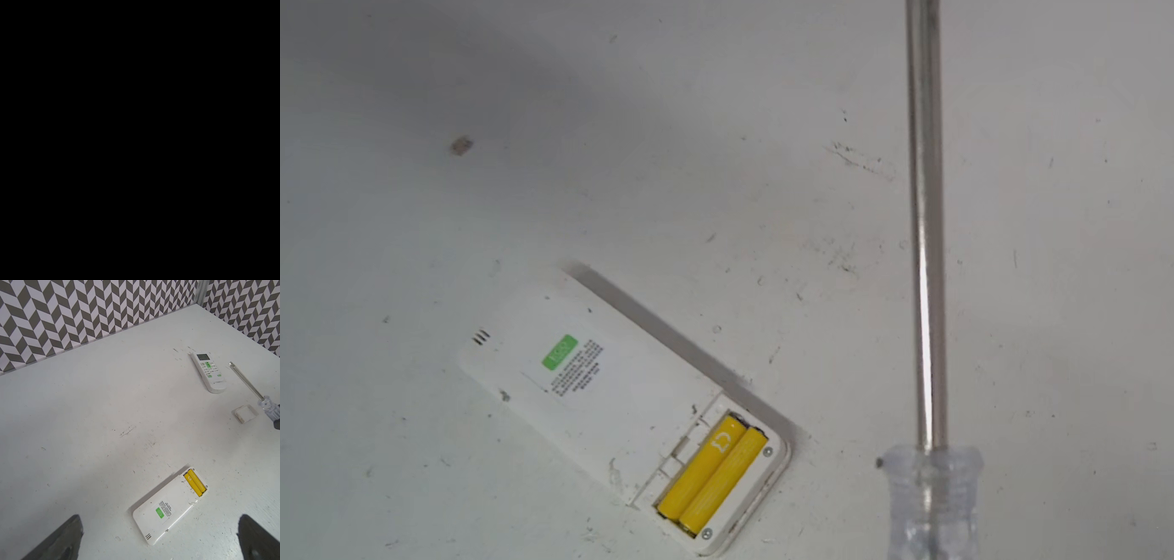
Depth reading at point (288, 487)?
(A) 46 in
(B) 23 in
(C) 11 in

(C) 11 in

Depth reading at the remote at pixel (595, 377)?
(A) 7 in
(B) 11 in

(B) 11 in

Depth reading at point (665, 521)?
(A) 5 in
(B) 9 in
(C) 2 in

(B) 9 in

Depth reading at point (679, 213)?
(A) 48 in
(B) 19 in
(C) 12 in
(D) 31 in

(C) 12 in

